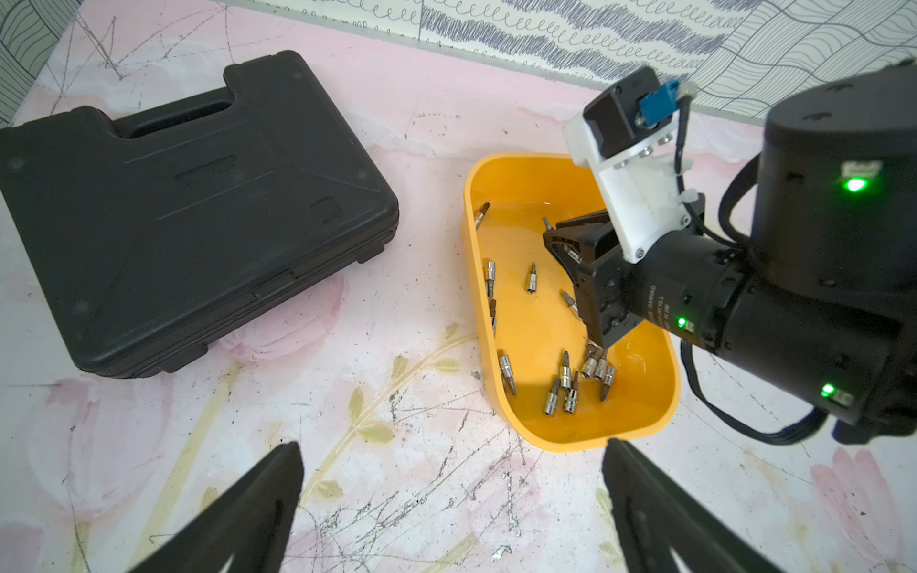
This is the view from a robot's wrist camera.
Operator: Hey, is the yellow box at [533, 185] within 19 centimeters of your fingertips right now?
Robot: no
Operator: What about the black tool case at [189, 209], within 10 centimeters of the jaw tips?
Robot: no
